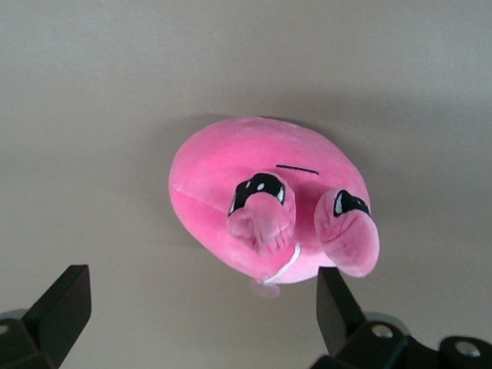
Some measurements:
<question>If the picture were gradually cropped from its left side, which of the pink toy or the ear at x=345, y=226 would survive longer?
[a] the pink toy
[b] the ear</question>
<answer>b</answer>
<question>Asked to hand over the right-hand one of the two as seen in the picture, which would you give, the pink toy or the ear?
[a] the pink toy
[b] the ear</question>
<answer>b</answer>
